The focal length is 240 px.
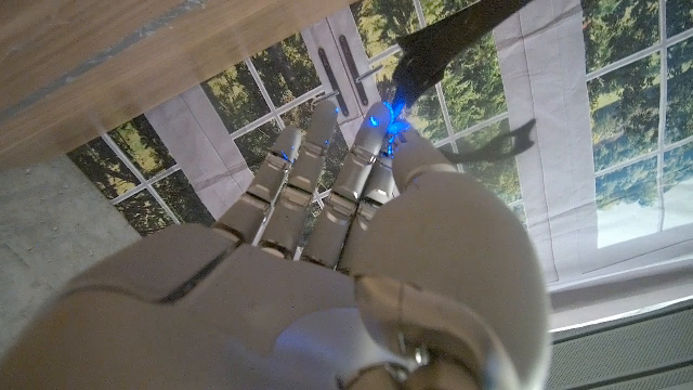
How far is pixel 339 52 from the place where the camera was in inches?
18.30

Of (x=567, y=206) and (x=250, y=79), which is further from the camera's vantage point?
(x=567, y=206)

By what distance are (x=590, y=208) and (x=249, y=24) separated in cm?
76.9

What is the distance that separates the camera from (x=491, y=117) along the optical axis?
501mm

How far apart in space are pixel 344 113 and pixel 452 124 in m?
0.227

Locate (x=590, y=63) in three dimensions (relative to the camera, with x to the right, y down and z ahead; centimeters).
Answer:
(45.3, -24.5, 45.8)

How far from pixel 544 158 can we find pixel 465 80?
24.0 cm

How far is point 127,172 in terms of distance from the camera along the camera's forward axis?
58.3 centimetres

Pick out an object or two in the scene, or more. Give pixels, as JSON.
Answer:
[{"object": "strap", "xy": [455, 31]}]

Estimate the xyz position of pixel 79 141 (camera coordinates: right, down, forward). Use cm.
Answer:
(-56.5, -12.0, 50.5)

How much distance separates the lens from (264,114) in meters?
0.515

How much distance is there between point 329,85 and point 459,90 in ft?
0.856

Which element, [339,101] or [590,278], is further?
[590,278]

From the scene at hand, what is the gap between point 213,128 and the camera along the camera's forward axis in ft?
1.737

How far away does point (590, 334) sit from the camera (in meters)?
1.170

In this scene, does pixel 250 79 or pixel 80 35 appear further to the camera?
pixel 250 79

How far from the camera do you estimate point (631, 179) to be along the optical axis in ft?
1.749

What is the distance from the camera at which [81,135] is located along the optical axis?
47.4cm
